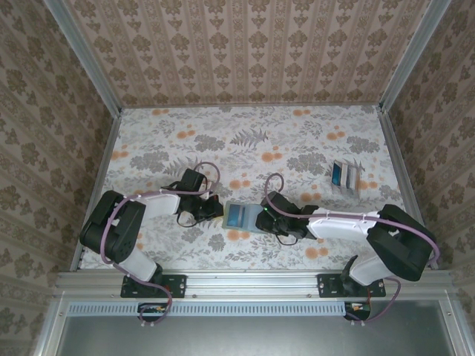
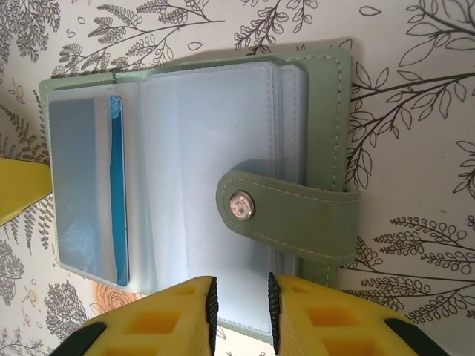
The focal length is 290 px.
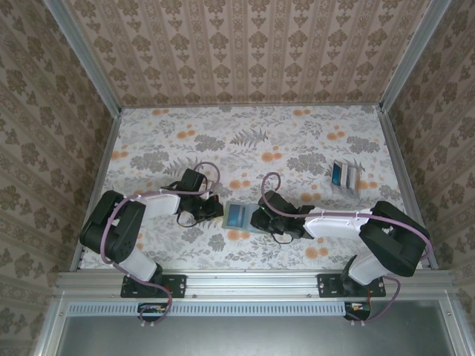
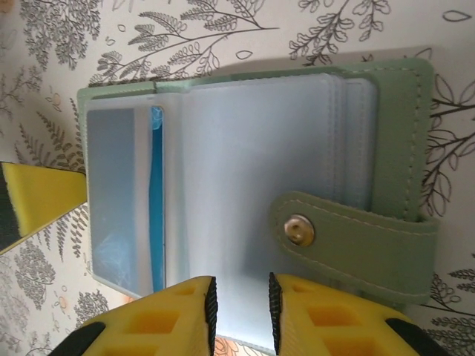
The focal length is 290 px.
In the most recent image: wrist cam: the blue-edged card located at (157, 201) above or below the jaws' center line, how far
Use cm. 1 cm up
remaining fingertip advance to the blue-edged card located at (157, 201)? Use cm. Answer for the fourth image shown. approx. 4 cm
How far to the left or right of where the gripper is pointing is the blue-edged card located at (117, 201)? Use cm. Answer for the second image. 5 cm to the left
